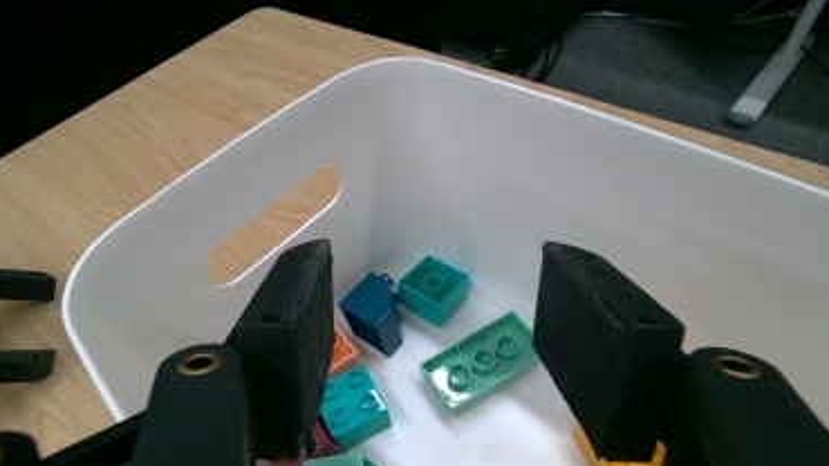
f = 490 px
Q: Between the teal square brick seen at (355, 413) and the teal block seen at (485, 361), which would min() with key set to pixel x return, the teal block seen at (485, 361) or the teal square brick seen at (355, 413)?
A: the teal square brick
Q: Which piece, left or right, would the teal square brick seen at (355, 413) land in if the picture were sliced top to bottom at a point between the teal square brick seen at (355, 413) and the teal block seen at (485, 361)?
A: left
